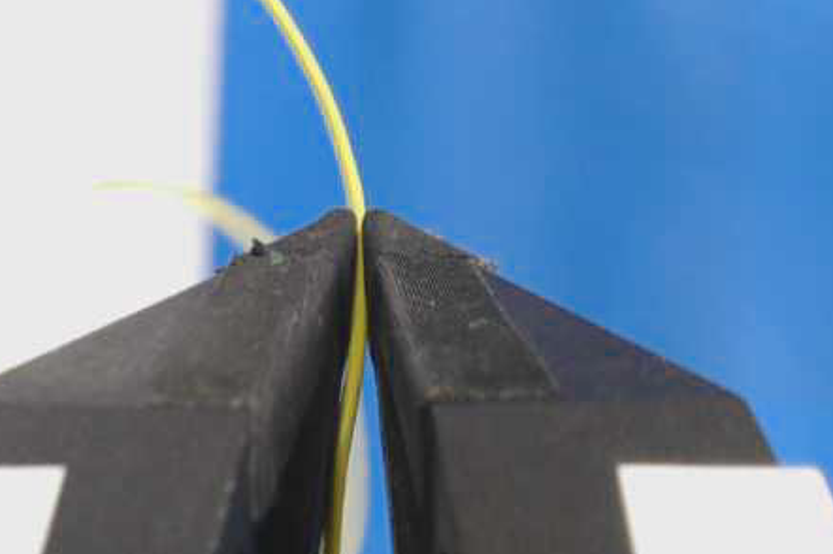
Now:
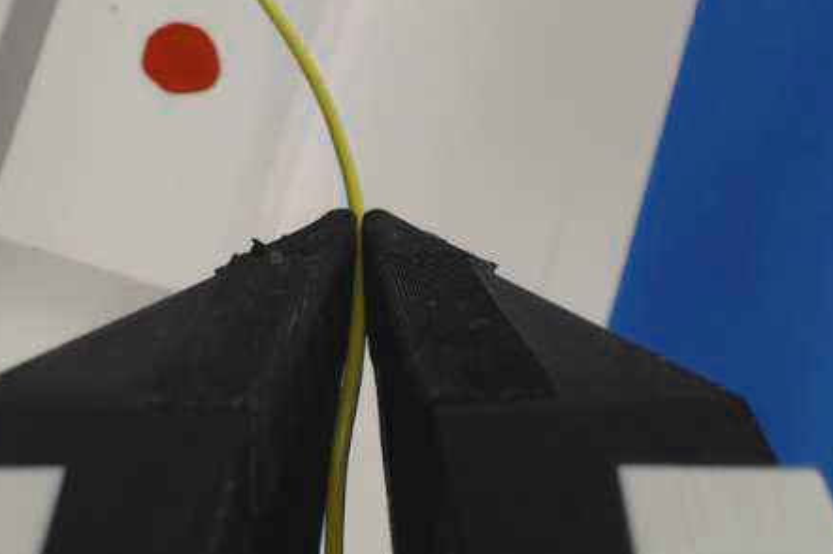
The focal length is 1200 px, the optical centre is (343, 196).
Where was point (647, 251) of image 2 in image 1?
[242, 149]
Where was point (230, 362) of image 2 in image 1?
on the gripper
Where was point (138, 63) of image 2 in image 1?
out of view
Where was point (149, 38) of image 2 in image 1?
out of view
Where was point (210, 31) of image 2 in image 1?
out of view
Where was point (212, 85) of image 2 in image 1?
out of view
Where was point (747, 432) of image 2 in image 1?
on the gripper
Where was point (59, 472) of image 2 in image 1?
on the gripper
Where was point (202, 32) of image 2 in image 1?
out of view
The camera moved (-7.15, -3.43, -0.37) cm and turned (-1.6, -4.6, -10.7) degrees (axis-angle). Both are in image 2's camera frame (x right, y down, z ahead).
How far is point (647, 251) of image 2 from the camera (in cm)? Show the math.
In image 1: (242, 149)
Lens distortion: small
With the camera's turn undone = (242, 149) rotated by (1.6, 4.6, 10.7) degrees = (352, 107)
Parallax in x = 352 − 647 = -295 px
Pixels from centre = 352 − 343 = 9 px
Depth = (focal length × move right − pixels from centre × move ahead) ÷ parallax = (1200 × (-7.15) − 9 × (-0.37)) ÷ (-295) = (-8580 − (-3.33)) ÷ (-295) = -8576.67 ÷ (-295) = 29.1 cm
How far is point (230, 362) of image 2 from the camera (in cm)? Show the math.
In image 1: it moves with the camera, so can't triangulate
Depth ≈ 8.6 cm
